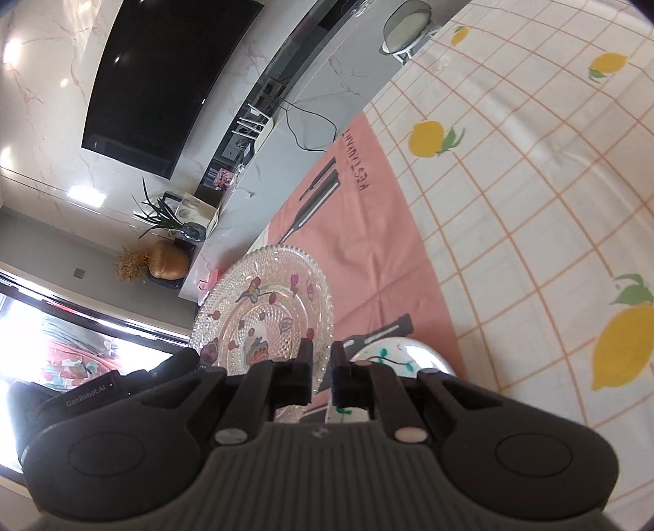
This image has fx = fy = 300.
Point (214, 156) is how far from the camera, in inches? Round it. Point (214, 156) sits about 68 inches away.
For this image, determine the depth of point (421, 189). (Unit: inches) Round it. It's roughly 11 inches from the lens.
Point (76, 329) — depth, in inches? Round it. Somewhere near 83 inches.
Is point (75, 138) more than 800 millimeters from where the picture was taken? yes
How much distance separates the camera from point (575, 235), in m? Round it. Around 0.14 meters.
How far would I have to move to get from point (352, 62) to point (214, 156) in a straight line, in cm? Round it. 102 centimeters
